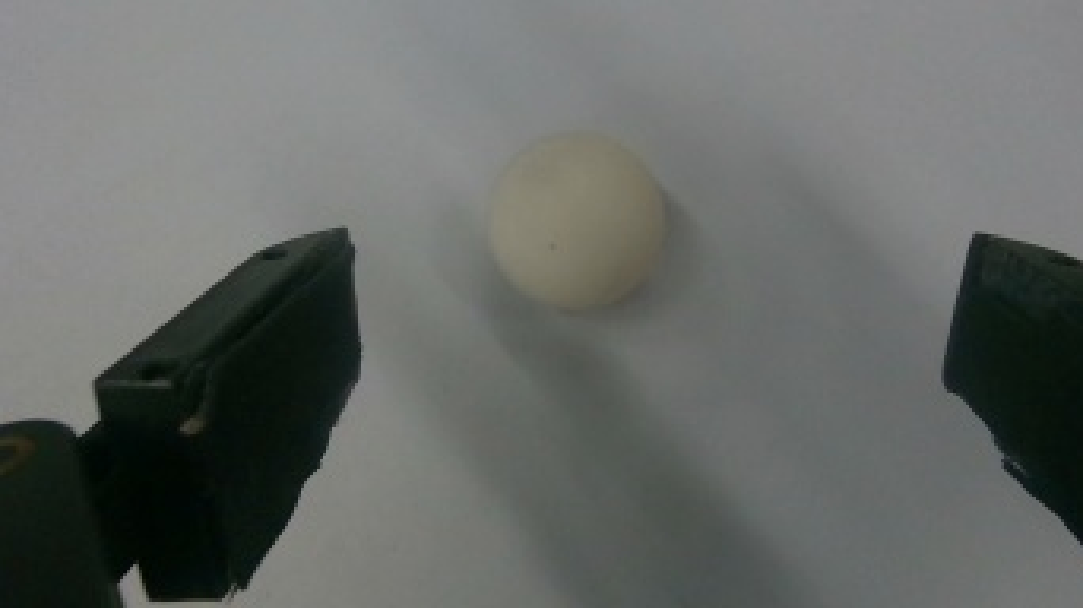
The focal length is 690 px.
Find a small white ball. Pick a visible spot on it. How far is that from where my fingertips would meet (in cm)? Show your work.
Where the fingertips would meet: pixel (636, 267), depth ≈ 11.2 cm
Small white ball: pixel (574, 220), depth ≈ 13.9 cm
Ahead = object depth - fingertip depth = 13.9 - 11.2 = 2.7 cm
Right of the fingertips ≈ -1.0 cm
Down from the fingertips ≈ -0.8 cm
Distance = √(ahead² + right² + down²) = √(2.7² + (-1.0)² + (-0.8)²) = 3.0 cm
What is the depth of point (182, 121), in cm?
17.9
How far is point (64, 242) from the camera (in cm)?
16.7
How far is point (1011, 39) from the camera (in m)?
0.205
